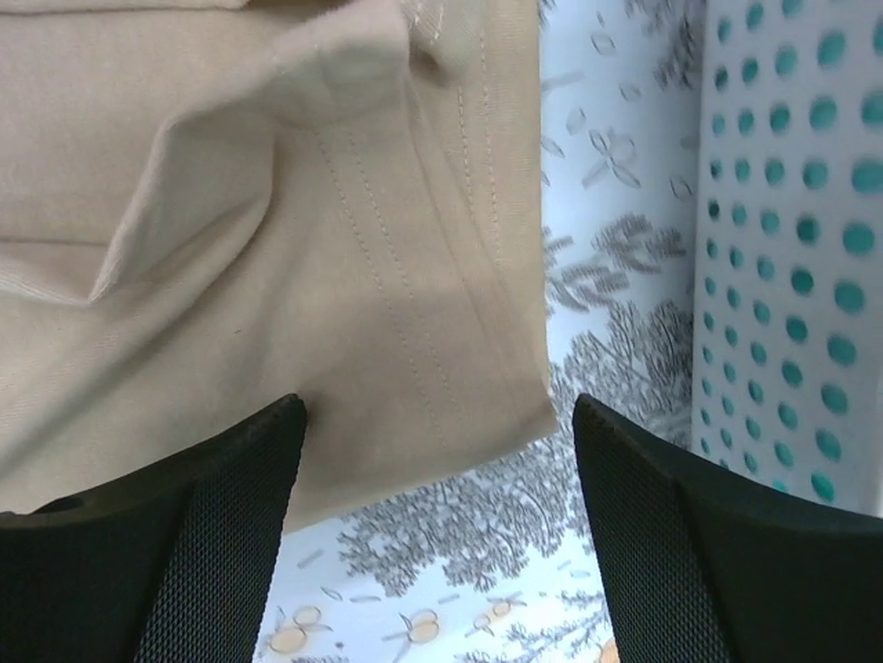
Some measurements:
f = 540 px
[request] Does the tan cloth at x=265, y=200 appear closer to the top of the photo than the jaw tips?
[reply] Yes.
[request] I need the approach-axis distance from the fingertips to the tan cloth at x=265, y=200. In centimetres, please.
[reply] 3
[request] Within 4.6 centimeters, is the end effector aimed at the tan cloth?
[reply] No.
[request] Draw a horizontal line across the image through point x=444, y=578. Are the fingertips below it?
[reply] No.
